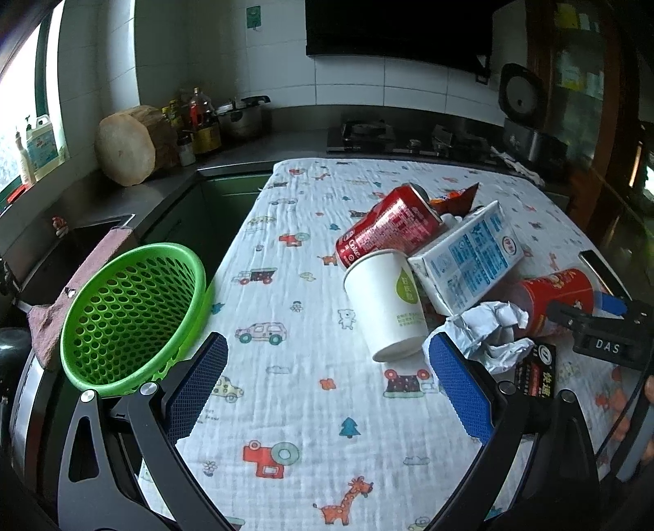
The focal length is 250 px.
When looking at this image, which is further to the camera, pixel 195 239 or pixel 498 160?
pixel 498 160

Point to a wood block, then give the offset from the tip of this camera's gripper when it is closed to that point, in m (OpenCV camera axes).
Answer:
[127, 143], offset (-0.692, -0.446, 0.452)

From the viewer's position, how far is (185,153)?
748 millimetres

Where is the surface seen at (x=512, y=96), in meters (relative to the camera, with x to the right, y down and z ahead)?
(0.855, -0.783, 0.741)

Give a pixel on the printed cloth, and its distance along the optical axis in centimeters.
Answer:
(295, 229), 38.4 centimeters

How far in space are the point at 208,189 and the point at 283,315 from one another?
2.278 feet

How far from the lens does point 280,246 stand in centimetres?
35.2

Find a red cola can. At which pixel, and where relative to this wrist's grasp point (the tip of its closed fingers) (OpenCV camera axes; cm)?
(389, 229), offset (5.7, -6.7, 10.3)

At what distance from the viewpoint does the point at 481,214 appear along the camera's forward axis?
198 millimetres

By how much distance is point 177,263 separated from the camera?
34.8 cm

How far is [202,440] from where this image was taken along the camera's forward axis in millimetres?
154

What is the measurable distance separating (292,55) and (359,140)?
578 mm

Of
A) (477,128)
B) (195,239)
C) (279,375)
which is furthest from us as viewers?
(477,128)

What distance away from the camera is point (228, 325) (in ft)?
0.818

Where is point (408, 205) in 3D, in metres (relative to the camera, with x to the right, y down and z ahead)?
(0.073, -0.055, 0.223)

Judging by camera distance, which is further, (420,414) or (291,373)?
(291,373)

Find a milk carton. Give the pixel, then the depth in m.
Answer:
(471, 258), 0.195 m

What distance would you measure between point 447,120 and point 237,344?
4.339 ft

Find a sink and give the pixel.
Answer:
(74,246)

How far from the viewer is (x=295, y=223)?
15.57 inches

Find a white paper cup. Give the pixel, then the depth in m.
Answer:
(389, 303), 0.198 m

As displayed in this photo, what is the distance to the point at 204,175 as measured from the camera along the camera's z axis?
73.5 centimetres

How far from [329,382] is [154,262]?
0.351m
